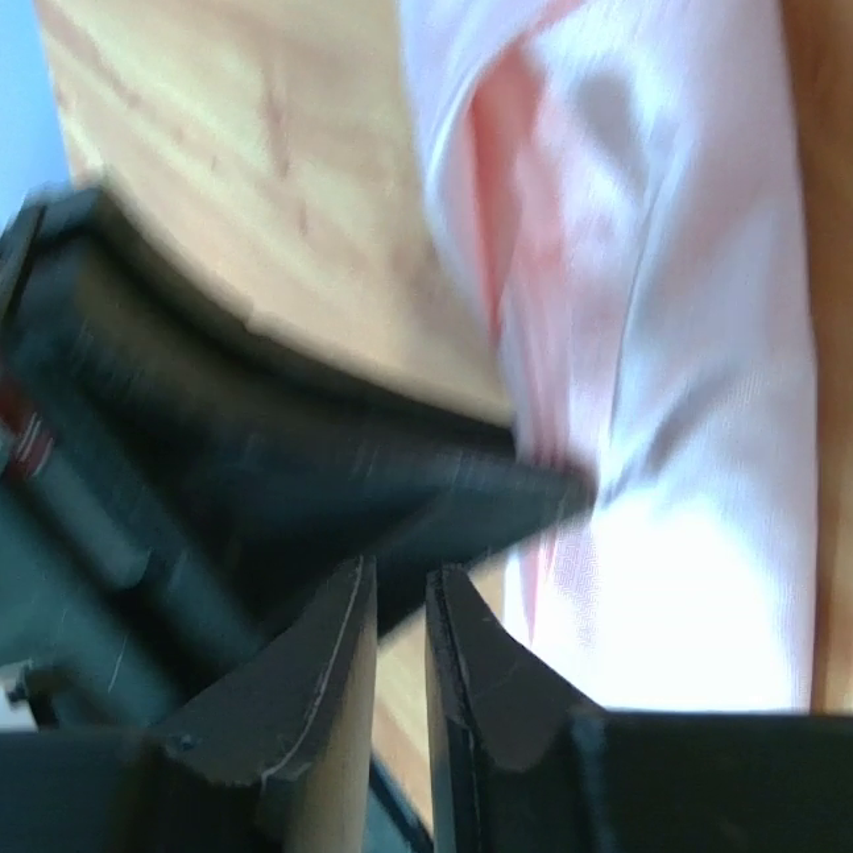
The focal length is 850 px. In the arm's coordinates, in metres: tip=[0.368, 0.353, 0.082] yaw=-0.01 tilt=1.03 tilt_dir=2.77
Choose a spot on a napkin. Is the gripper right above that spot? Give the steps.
Napkin: pixel (678, 357)
Where the gripper would land: (646, 464)
Gap right in the picture ≈ 0.003 m
Gap up in the picture ≈ 0.025 m
Picture right, in the arm's axes = (cos(yaw), sin(yaw)) = (cos(-0.01), sin(-0.01)) = (1.000, -0.010)
Picture up, in the arm's axes = (-sin(yaw), cos(yaw)) = (0.010, 1.000)
Move = gap right × picture right + gap up × picture up = 0.003 × (1.000, -0.010) + 0.025 × (0.010, 1.000) = (0.003, 0.025) m
New position = tip + move = (0.368, 0.353) + (0.003, 0.025) = (0.371, 0.378) m
Distance to move = √(0.003² + 0.025²) = 0.025 m
Lined up (within 0.02 m)? 0.025 ≥ 0.02, so no
